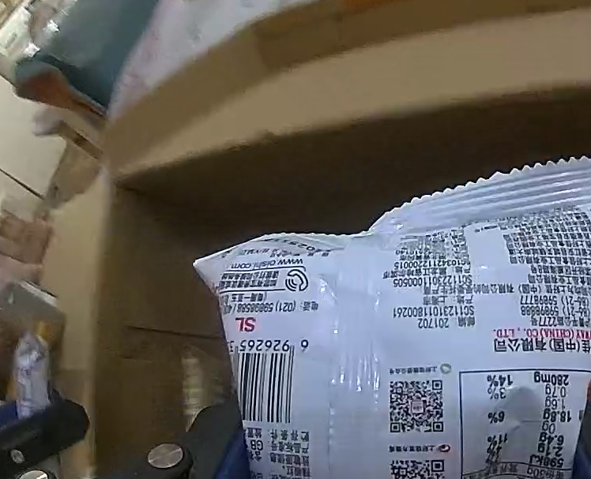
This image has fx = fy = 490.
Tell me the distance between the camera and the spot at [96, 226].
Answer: That's 187.0 cm.
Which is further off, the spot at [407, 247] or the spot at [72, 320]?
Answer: It would be the spot at [72, 320].
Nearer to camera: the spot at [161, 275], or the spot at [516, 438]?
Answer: The spot at [516, 438].
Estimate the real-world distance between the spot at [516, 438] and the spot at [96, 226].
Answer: About 199.0 cm apart.
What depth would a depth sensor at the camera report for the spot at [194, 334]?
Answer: That's 31.1 cm.
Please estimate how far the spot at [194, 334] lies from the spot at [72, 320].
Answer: I get 157.4 cm.
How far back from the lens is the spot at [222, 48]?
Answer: About 34.8 cm from the camera.
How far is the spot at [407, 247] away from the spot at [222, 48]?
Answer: About 30.3 cm, straight-line.
